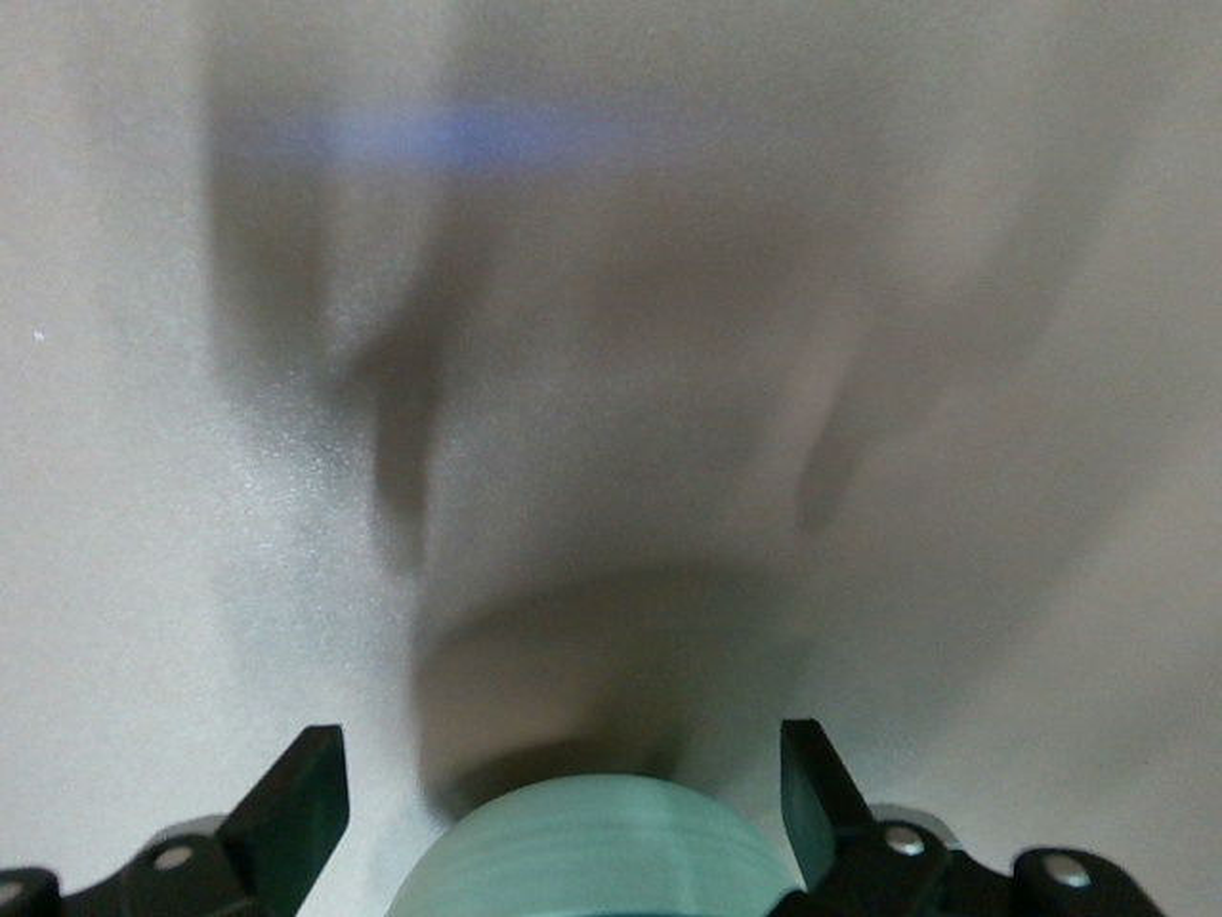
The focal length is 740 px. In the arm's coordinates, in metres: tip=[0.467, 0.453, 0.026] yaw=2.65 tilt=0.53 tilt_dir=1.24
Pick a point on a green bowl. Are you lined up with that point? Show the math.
Green bowl: pixel (600, 845)
Going straight down, the gripper lands at: (561, 639)
Error right in the picture ≈ 0.006 m
Error up in the picture ≈ -0.024 m
Picture right, in the arm's axes = (cos(yaw), sin(yaw)) = (cos(2.65), sin(2.65)) = (-0.882, 0.472)
Picture up, in the arm's axes = (-sin(yaw), cos(yaw)) = (-0.472, -0.882)
Move = error right * picture right + error up * picture up = 0.006 * (-0.882, 0.472) + (-0.024) * (-0.472, -0.882) = (0.006, 0.024) m
Target = tip + move = (0.467, 0.453) + (0.006, 0.024) = (0.473, 0.477) m
Distance to move = sqrt(0.006^2 + 0.024^2) = 0.025 m
Lined up (within 0.02 m)? 0.025 >= 0.02, so no
